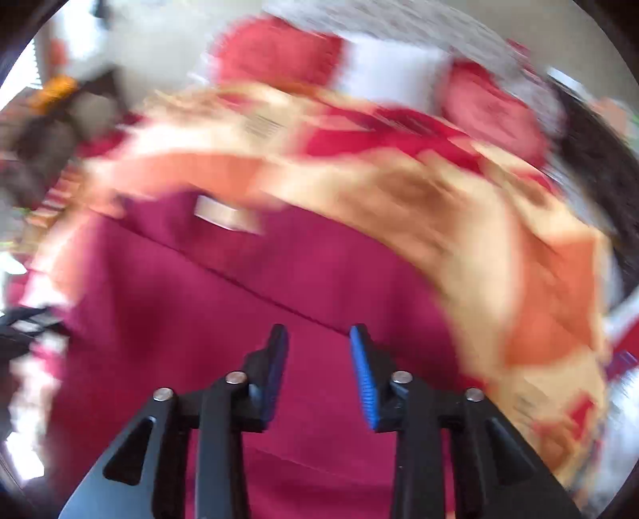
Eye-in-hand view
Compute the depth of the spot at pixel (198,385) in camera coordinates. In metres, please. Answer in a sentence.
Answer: In this image, the depth of the spot at pixel (198,385) is roughly 0.164 metres.
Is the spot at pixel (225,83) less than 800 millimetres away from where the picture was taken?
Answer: yep
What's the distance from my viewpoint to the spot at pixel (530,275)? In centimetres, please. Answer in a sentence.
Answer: The spot at pixel (530,275) appears at a camera distance of 19.6 centimetres.
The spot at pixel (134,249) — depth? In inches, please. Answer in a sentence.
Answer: The spot at pixel (134,249) lies at roughly 8.0 inches from the camera.
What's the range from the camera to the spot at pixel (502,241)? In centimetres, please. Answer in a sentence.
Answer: The distance from the camera to the spot at pixel (502,241) is 20.7 centimetres.
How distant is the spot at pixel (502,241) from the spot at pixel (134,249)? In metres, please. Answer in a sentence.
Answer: The spot at pixel (134,249) and the spot at pixel (502,241) sit about 0.387 metres from each other.
